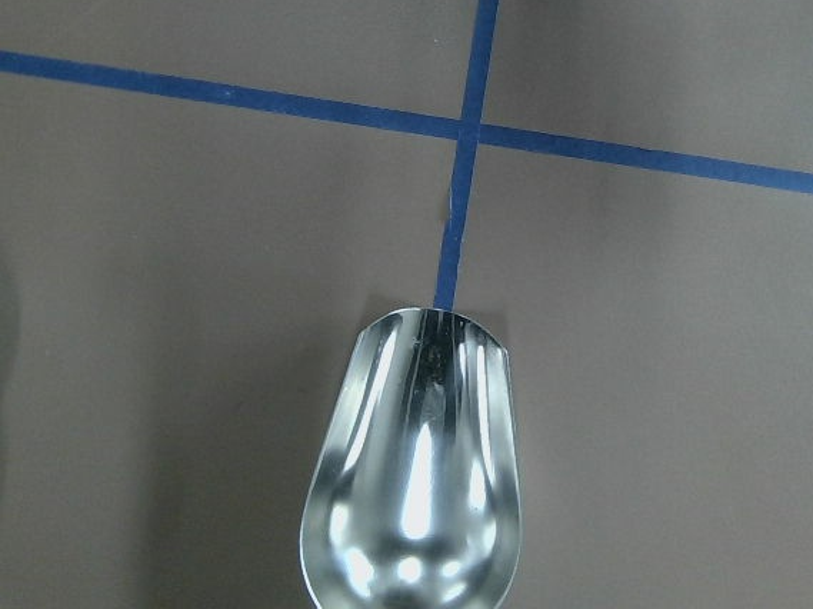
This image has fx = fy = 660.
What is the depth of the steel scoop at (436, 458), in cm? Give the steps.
True span ≈ 9.2 cm
Edge pixels: (319, 458), (516, 458)
Span in pixels = 516 − 319 = 197 px
Distance from the camera = focal length × true span / span in pixels = 660 × 9.2 / 197 = 30.8 cm
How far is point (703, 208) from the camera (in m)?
0.334
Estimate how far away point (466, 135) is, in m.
0.327
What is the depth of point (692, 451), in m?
0.336
